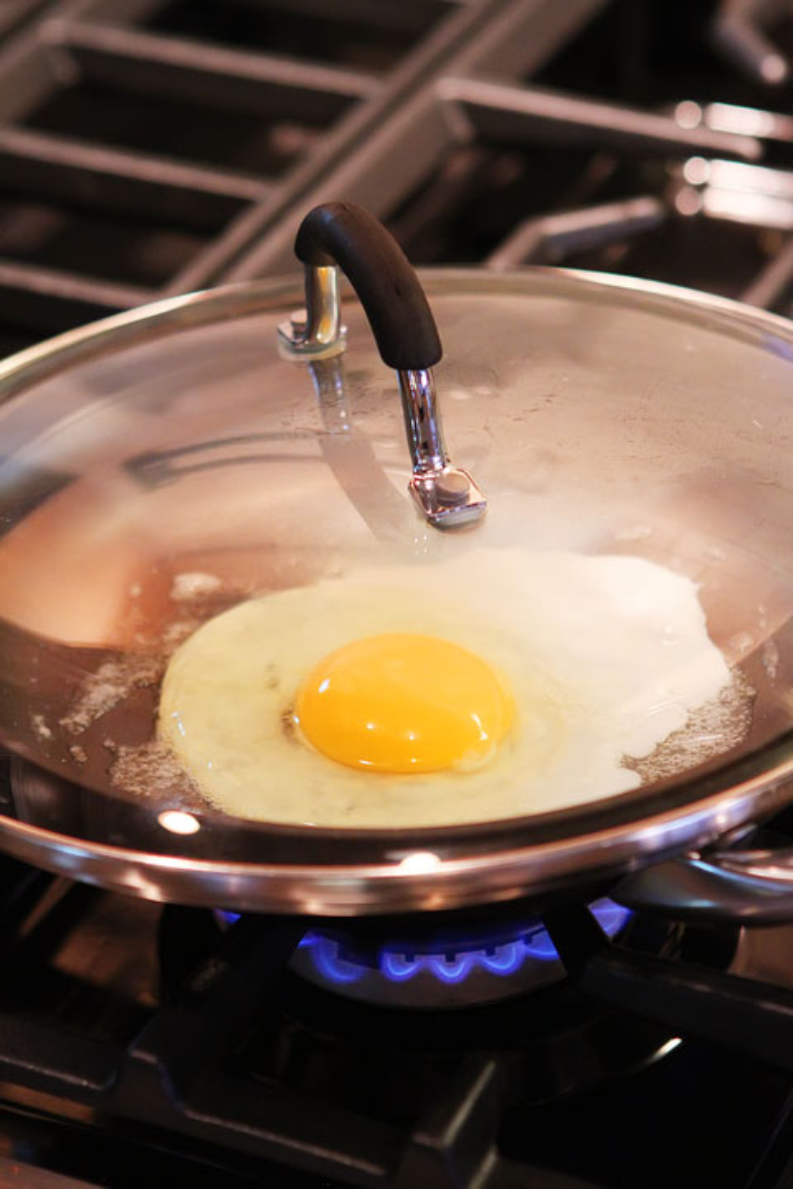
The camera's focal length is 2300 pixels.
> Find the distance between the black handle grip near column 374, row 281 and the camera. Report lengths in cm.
That's 45.1 cm.
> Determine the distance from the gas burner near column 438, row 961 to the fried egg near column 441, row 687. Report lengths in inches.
Around 2.3 in, point to point.
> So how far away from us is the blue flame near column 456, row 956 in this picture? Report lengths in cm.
Somewhere near 46.0 cm.
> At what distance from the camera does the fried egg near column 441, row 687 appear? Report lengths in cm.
The fried egg near column 441, row 687 sits about 44.3 cm away.
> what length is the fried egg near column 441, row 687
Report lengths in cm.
Around 11.0 cm long.
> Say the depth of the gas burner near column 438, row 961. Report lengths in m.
About 0.460 m from the camera.
